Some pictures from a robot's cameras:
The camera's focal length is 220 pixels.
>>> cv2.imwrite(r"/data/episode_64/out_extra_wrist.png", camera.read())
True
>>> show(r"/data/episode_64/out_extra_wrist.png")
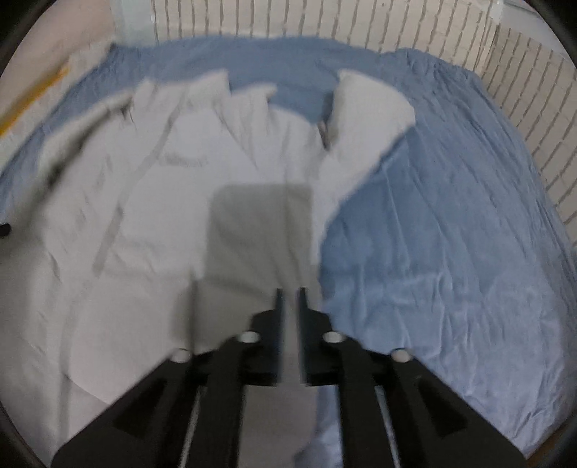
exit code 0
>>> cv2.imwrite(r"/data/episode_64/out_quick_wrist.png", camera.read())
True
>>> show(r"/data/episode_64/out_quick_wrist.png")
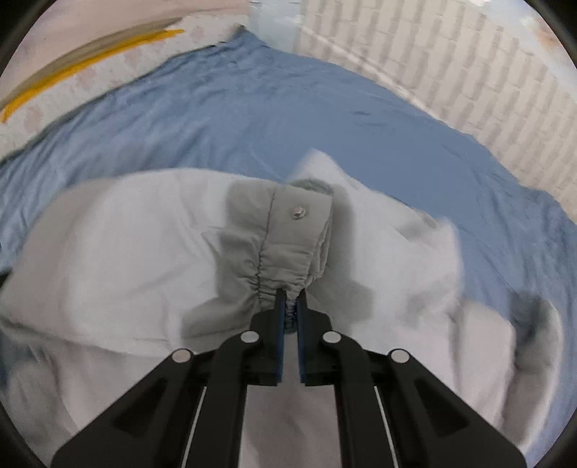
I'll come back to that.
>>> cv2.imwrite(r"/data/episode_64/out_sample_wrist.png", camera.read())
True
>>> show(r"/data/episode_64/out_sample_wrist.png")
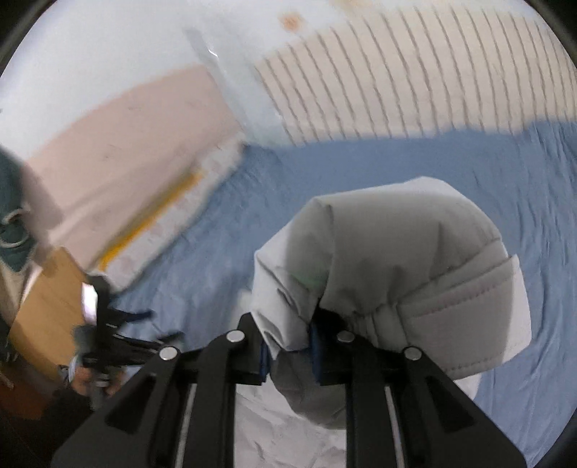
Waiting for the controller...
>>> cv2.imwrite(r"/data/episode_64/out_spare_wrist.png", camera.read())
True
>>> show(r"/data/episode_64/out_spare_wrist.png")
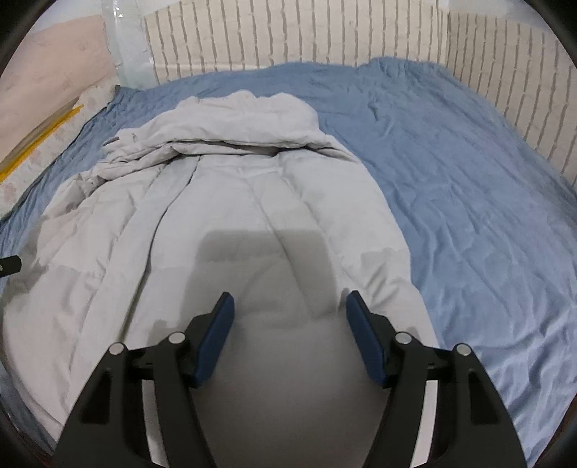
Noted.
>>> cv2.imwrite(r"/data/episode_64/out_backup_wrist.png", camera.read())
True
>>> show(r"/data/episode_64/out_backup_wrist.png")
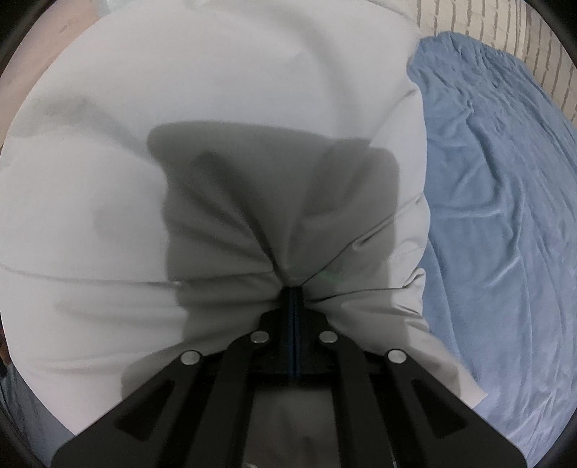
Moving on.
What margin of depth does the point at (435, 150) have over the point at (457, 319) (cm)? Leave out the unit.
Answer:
7.7
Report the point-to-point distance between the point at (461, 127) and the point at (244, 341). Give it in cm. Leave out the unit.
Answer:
35.4
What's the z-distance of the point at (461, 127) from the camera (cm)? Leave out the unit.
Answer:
21.8
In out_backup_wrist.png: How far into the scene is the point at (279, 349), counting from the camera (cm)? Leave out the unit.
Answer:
7.3
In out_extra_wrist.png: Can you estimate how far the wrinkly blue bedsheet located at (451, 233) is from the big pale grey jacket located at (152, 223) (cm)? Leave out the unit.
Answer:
42.2
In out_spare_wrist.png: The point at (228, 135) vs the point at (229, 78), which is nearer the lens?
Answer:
point at (228, 135)
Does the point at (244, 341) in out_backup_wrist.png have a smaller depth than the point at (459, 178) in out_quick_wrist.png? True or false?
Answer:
true
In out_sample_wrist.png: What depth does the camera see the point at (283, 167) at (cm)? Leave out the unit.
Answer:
108.9
